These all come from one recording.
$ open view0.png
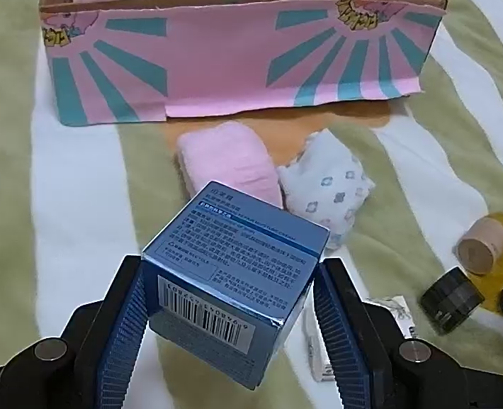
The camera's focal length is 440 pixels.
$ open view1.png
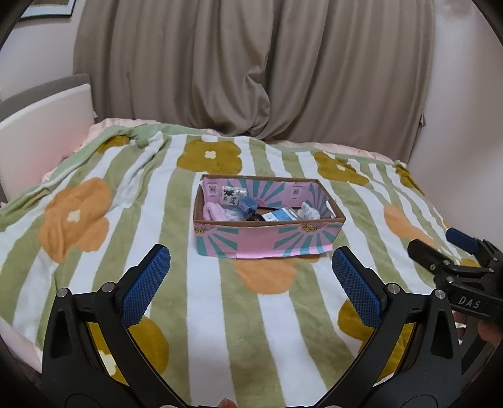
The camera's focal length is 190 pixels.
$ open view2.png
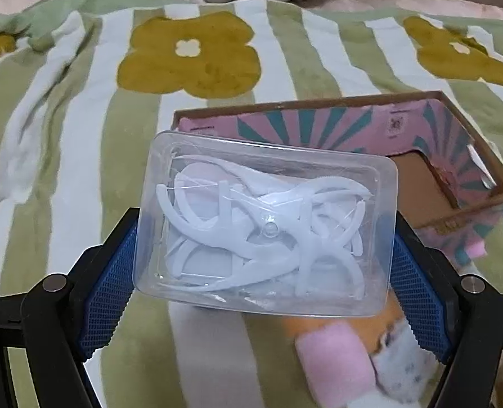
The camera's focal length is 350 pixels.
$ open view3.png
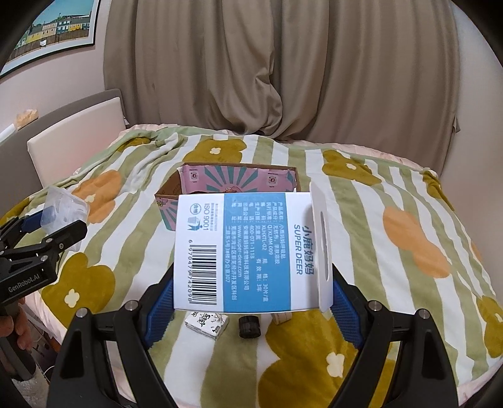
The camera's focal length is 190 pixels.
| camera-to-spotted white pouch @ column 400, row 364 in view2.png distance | 272 mm |
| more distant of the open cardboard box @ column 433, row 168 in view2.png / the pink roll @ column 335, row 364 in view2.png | the open cardboard box |
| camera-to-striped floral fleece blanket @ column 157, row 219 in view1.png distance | 470 mm |
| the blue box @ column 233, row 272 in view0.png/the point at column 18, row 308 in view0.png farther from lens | the point at column 18, row 308 in view0.png |
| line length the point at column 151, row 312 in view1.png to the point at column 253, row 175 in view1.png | 549 mm |
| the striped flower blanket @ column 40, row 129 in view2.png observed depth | 444 mm |
